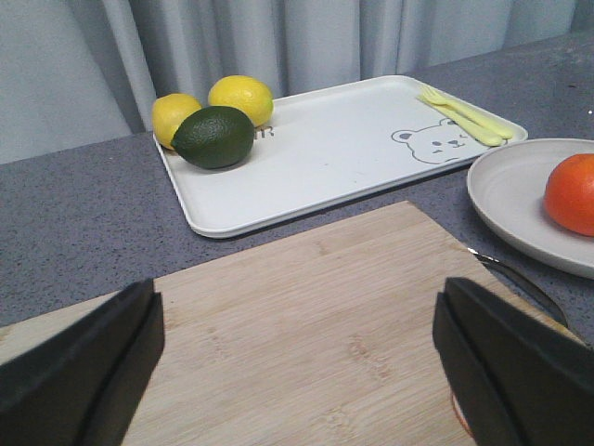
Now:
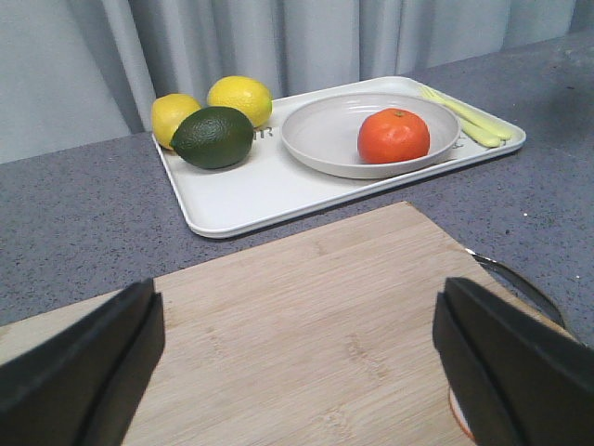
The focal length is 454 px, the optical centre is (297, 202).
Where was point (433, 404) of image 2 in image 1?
[436, 404]
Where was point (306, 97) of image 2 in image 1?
[307, 96]
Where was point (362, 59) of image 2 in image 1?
[363, 59]
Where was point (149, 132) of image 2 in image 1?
[150, 132]
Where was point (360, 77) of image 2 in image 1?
[361, 76]
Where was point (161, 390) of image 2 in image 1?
[162, 391]
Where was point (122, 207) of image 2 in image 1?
[123, 207]
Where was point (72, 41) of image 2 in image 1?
[73, 41]
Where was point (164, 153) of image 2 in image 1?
[165, 153]
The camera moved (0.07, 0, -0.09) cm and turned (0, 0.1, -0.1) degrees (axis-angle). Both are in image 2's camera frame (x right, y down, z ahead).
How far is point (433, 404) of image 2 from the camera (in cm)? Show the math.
Match in image 1: (436, 404)
Lens distortion: small
Corrected for the turn = (436, 404) rotated by (0, -0.1, 0.1) degrees = (435, 404)
Disparity in x = 435 - 433 = 2 px, too small to triangulate
Depth ≈ 24.1 cm
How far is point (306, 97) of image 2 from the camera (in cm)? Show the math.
Match in image 1: (307, 96)
Lens distortion: small
Corrected for the turn = (307, 96) rotated by (0, -0.1, 0.1) degrees = (306, 96)
Disparity in y = 96 - 97 = -1 px, too small to triangulate
Depth ≈ 64.9 cm
